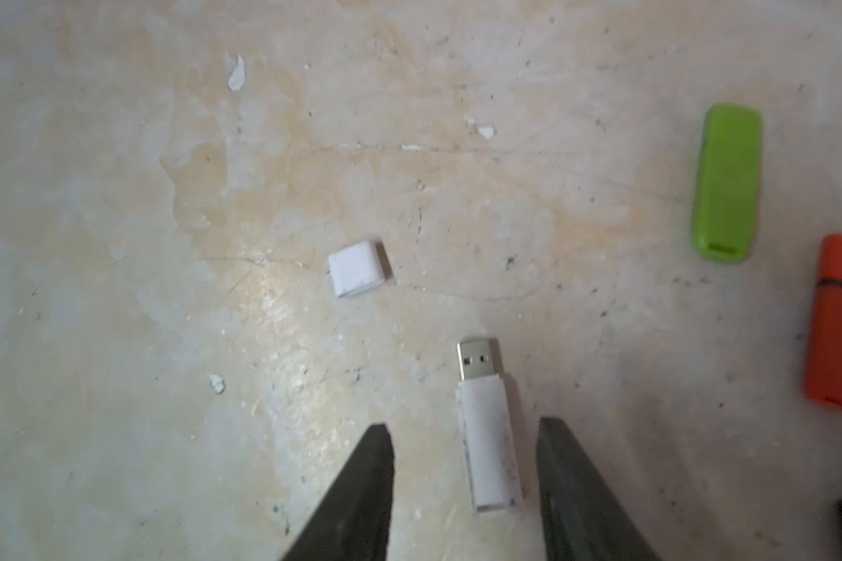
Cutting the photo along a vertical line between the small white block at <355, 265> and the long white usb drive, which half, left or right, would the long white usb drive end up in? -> right
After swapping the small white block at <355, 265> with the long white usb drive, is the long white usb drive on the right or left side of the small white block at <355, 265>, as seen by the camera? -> left
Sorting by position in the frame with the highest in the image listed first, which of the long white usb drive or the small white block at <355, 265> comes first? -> the small white block
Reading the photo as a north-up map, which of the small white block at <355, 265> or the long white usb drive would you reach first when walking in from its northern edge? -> the small white block
